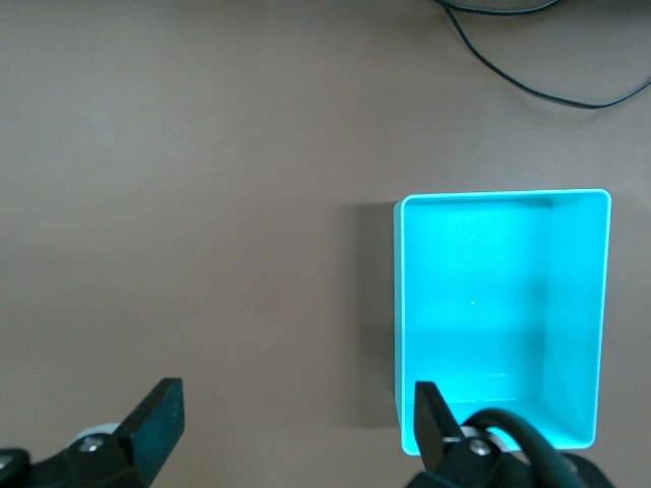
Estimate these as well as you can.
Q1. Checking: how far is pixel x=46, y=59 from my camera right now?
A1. 51.2 cm.

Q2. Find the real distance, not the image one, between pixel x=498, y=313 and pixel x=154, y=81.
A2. 56.7 cm.

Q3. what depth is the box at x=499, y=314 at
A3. 55.4 cm.

